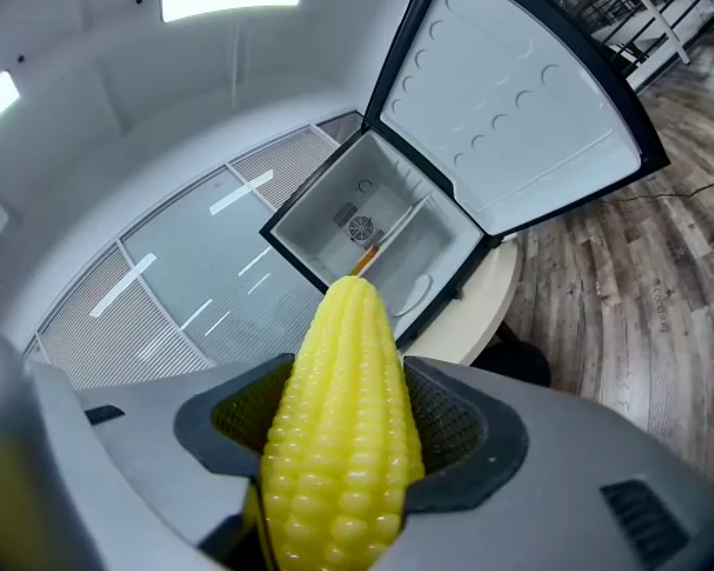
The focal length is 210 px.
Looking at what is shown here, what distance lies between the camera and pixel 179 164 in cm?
128.3

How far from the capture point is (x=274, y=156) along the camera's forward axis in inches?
66.04

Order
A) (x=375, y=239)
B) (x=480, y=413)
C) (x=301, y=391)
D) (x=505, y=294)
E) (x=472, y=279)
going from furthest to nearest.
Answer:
(x=375, y=239) → (x=472, y=279) → (x=505, y=294) → (x=301, y=391) → (x=480, y=413)

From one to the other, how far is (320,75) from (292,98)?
88.8cm

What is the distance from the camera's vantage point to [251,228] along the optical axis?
144.4cm

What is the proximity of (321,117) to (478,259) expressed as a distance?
8.500 ft

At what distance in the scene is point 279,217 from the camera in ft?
1.524

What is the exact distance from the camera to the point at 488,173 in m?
0.338

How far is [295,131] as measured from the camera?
183.4 cm

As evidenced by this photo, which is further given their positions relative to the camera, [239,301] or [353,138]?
[239,301]

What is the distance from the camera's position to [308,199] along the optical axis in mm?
483

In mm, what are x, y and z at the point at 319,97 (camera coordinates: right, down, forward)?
(-493, -2502, 2091)

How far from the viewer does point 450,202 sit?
1.569 feet

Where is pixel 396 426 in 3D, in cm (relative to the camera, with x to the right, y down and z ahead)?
(1.4, 5.2, 6.9)

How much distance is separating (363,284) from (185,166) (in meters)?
2.167

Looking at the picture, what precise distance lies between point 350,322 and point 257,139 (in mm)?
2319

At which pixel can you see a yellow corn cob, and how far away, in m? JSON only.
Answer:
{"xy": [343, 428], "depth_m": 0.064}

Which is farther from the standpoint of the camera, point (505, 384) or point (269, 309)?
point (269, 309)
